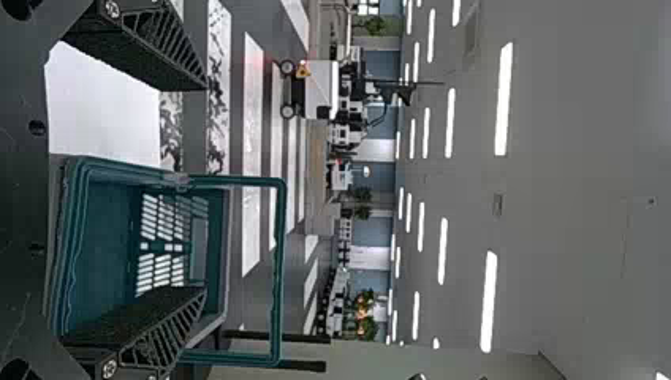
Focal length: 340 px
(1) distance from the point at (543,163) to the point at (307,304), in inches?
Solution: roughly 223.3 in
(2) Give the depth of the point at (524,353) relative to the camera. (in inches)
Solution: roughly 125.6 in
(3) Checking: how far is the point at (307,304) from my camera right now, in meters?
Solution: roughly 7.373 m
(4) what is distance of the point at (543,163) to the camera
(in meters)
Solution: roughly 3.047 m
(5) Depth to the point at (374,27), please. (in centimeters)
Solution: roughly 1288.8 cm
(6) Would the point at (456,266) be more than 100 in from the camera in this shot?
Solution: yes
